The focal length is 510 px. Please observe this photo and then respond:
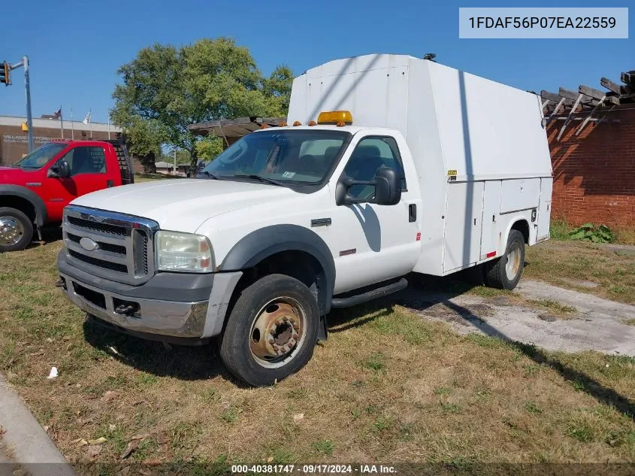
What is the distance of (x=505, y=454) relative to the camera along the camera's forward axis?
3.11m

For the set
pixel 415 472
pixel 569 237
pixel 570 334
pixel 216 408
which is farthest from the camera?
pixel 569 237

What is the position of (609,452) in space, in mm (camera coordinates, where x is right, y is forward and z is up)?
(1811, 3146, -1330)

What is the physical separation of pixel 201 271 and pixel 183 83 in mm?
36514

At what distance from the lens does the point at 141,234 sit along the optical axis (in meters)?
3.47

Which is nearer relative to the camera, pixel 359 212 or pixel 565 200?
pixel 359 212

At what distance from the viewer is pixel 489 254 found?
20.7 feet

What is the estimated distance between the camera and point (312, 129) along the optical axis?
491 centimetres

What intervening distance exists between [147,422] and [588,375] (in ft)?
11.5

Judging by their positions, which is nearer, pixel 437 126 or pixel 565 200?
pixel 437 126

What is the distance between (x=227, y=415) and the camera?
11.4 feet

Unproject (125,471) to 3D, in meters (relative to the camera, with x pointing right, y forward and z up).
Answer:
(-1.10, 2.92, -1.35)

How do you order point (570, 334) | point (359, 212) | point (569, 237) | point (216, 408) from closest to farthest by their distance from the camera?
point (216, 408), point (359, 212), point (570, 334), point (569, 237)

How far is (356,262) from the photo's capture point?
4531mm

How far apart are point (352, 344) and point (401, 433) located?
4.96 feet

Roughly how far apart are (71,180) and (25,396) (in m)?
6.24

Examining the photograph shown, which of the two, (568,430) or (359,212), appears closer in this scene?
(568,430)

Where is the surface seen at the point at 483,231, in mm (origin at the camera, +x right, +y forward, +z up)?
(1968, 6004, 80)

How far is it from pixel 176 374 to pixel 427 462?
2.10 meters

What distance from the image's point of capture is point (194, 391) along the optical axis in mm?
3828

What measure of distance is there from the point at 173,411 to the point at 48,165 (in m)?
7.08

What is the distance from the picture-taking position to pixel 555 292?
7324 mm

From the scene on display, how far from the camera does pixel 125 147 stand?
1040 centimetres
